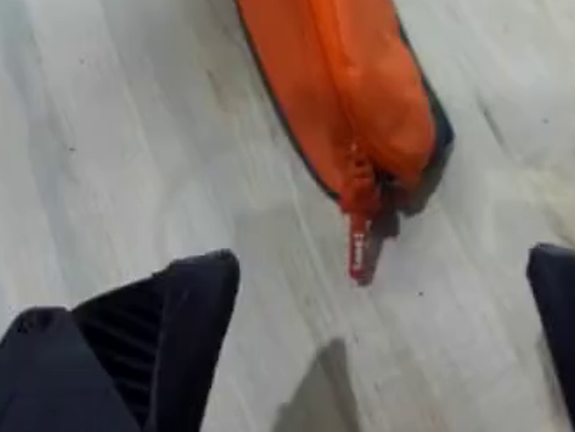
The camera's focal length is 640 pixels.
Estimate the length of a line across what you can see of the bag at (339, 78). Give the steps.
Physical size: about 7.6 cm
Edges: (276, 105), (410, 49)
Size in pixels = sqrt((410 - 276)^2 + (105 - 49)^2) = 145 px
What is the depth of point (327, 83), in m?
0.280
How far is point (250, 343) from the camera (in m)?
0.329
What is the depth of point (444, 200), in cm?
34.0
